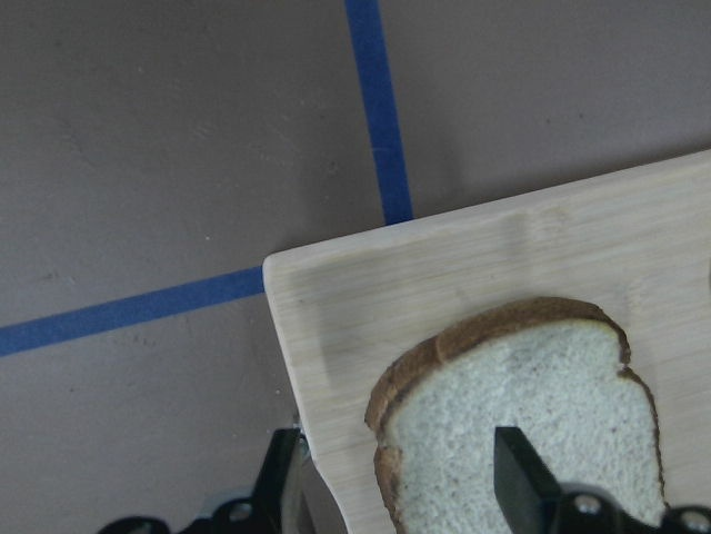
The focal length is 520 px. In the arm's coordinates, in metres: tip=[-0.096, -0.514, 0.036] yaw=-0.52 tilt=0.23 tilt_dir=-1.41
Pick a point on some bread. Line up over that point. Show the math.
Bread: at (537, 366)
Spot straight below the gripper: (386, 425)
Error right in the image ≈ 0.051 m
Error up in the image ≈ 0.019 m
Image right, in the arm's axes = (cos(yaw), sin(yaw)) = (cos(-0.52), sin(-0.52)) = (0.868, -0.497)
Image up, in the arm's axes = (-sin(yaw), cos(yaw)) = (0.497, 0.868)
Move = error right · image right + error up · image up = 0.051 · (0.868, -0.497) + 0.019 · (0.497, 0.868) = (0.054, -0.009) m
New position = tip + move = (-0.096, -0.514) + (0.054, -0.009) = (-0.042, -0.523) m
Length of the move = √(0.054² + (-0.009)²) = 0.055 m
Lined up to begin with (within 0.02 m)? 0.055 ≥ 0.02, so no
